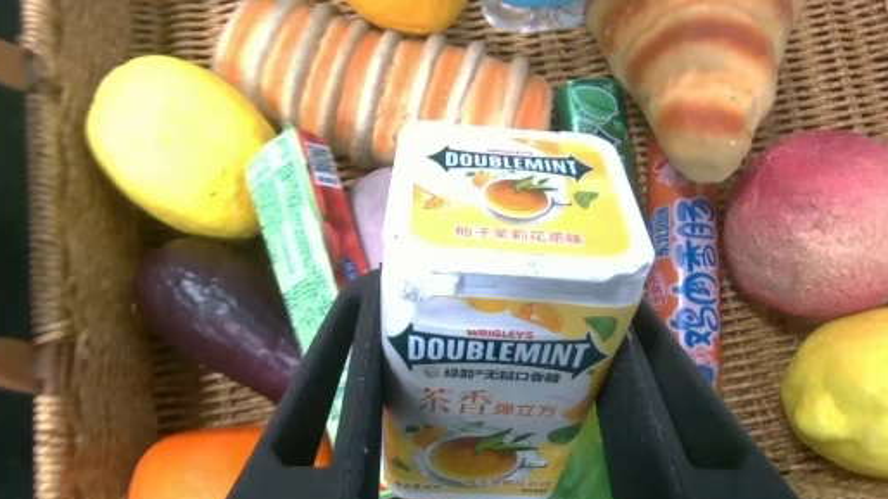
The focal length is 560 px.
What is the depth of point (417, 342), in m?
0.108
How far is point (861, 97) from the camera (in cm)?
27.5
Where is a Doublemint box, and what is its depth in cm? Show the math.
Position in the image: (512, 320)
Opposite edges: (380, 306), (623, 341)
Apparent size = sqrt((623 - 380)**2 + (341 - 306)**2) = 246 px
Real size ~ 4.6 cm
Distance = focal length * real size / apparent size = 560 * 4.6 / 246 = 10.5 cm
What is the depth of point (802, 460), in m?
0.239
